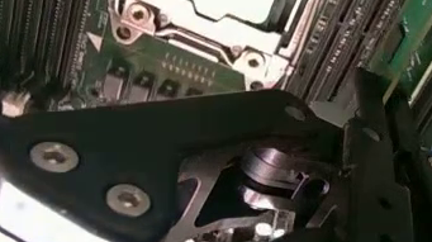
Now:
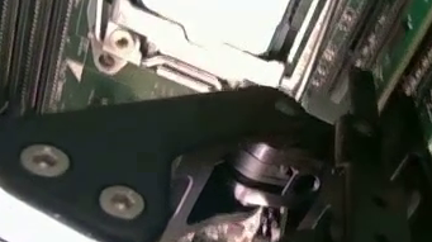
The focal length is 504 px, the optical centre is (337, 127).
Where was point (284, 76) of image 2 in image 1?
[281, 45]
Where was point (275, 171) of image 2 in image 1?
moved
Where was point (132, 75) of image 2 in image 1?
[146, 45]
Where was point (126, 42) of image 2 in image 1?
[141, 15]
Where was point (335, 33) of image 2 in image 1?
[325, 6]
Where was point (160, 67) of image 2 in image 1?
[172, 37]
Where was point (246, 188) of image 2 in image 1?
moved
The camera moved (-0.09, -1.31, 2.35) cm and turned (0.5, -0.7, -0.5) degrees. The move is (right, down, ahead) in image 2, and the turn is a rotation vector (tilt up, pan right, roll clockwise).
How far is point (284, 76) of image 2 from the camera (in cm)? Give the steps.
Match in image 1: (281, 45)
Lens distortion: small
Corrected for the turn = (281, 45) rotated by (-0.5, 0.7, 0.5) degrees = (288, 49)
Disparity in y = 49 - 76 = -27 px
Pixels from centre = 49 - 127 = -78 px
Depth = (focal length · move down - pixels from centre · move ahead) / disparity = (504 · (-1.31) - (-78) · 2.35) / (-27) = (-660.24 - (-183.3)) / (-27) = -476.94 / (-27) = 17.7 cm
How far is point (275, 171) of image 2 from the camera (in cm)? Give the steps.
Match in image 1: it moved, so can't triangulate
Depth ≈ 11.3 cm
